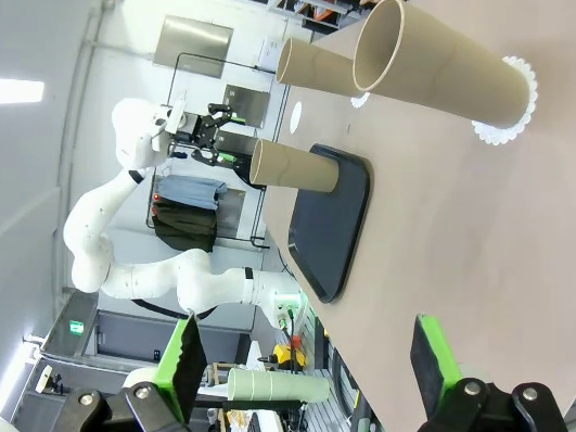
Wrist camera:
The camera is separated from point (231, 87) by 428.4 cm.
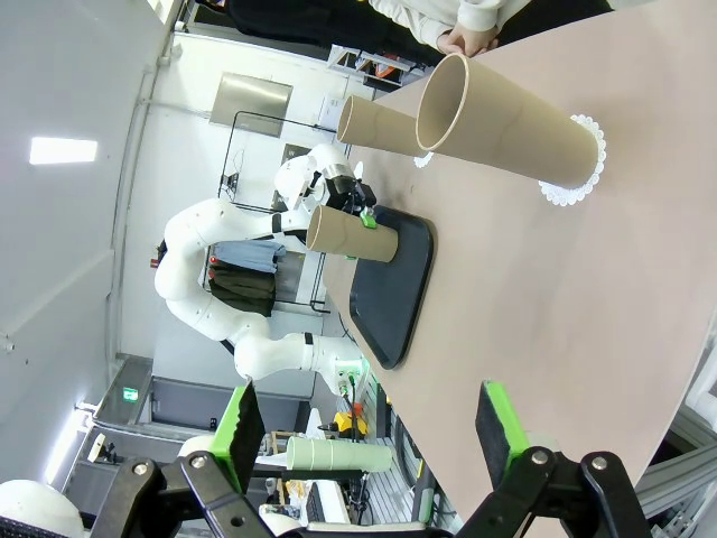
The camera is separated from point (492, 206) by 48.8 cm.
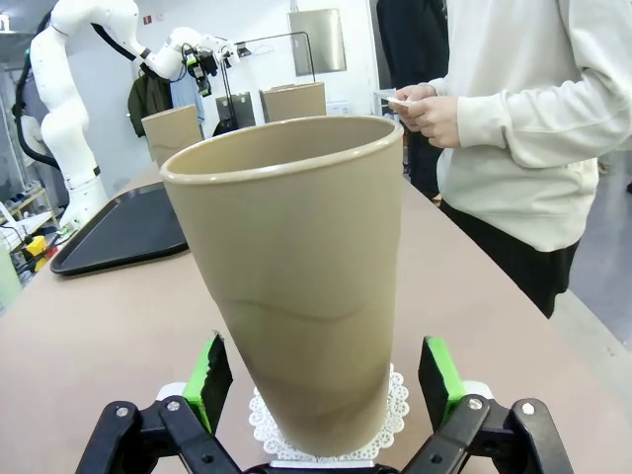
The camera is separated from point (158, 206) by 58.2 cm.
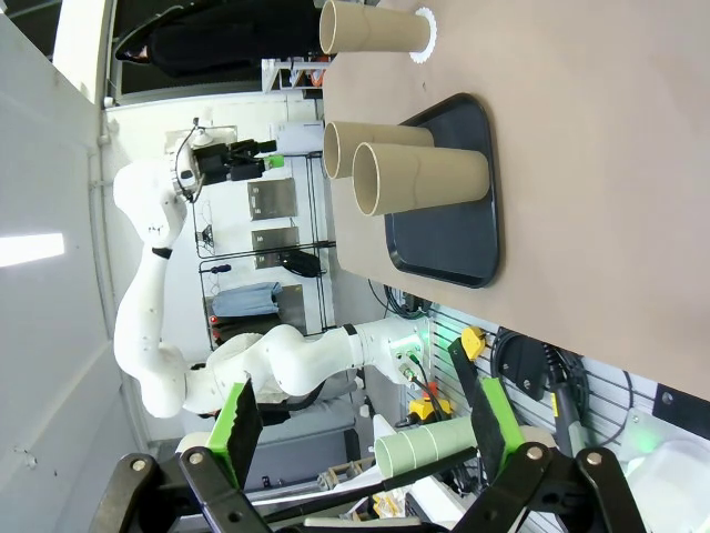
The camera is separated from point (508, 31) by 38.9 cm.
